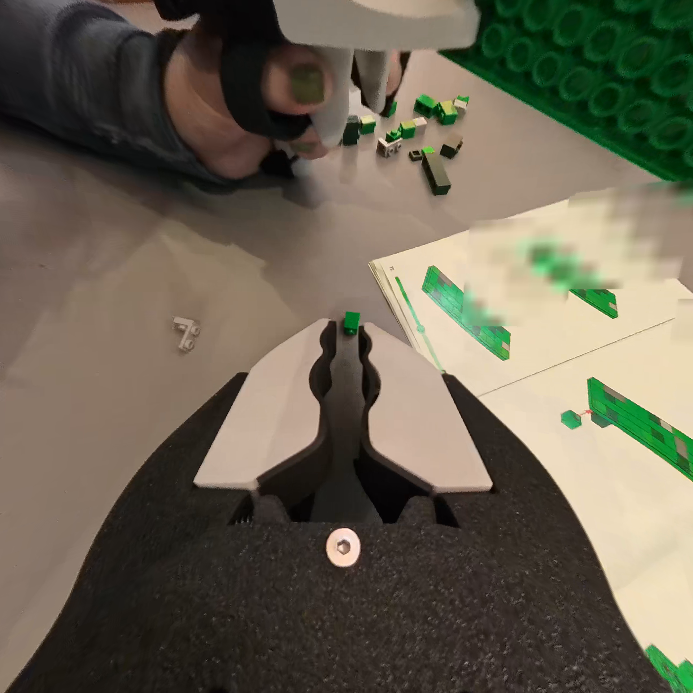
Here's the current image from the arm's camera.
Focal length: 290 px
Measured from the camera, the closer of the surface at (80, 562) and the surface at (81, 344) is the surface at (80, 562).
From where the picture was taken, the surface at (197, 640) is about four centimetres away.
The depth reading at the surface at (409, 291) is seventeen centimetres.
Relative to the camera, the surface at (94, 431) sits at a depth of fourteen centimetres.
